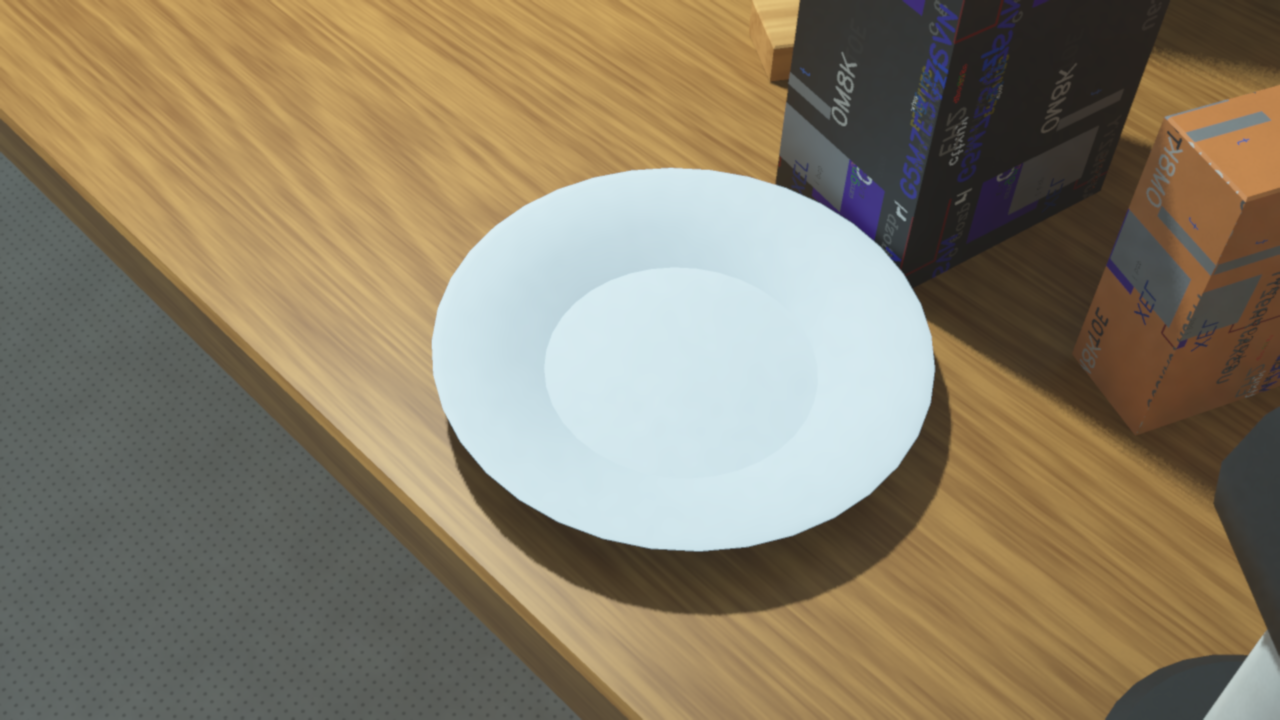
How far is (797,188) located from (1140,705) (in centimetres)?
21.3

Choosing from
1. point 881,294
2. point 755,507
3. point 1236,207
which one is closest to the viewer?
point 1236,207

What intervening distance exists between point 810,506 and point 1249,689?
0.133m

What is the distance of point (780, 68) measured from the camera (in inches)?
20.93

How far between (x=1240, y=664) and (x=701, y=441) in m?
0.154

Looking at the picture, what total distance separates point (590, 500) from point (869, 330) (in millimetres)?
105

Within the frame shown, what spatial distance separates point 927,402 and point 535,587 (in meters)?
0.123

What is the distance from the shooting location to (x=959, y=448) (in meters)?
0.430

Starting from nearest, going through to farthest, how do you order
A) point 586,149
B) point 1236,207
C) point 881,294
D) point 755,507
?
point 1236,207 → point 755,507 → point 881,294 → point 586,149

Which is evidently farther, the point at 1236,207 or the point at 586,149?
the point at 586,149

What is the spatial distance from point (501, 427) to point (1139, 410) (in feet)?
0.610

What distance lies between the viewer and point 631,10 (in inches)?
22.11

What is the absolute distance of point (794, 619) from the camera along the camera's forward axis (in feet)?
1.286

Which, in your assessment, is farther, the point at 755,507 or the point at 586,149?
the point at 586,149

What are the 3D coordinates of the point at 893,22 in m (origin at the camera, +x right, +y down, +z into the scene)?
(0.071, -0.094, 0.409)

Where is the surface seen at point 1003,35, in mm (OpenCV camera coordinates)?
(100, -89, 402)

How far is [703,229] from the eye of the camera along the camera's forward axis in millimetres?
472

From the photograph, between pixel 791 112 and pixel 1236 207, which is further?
pixel 791 112

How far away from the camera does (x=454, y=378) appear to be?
16.60 inches

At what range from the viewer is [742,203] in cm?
47.4

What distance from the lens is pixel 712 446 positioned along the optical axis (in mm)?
423

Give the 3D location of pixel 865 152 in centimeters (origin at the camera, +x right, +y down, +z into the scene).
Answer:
(6.9, -6.3, 44.7)

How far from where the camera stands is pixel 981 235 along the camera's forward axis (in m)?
0.473
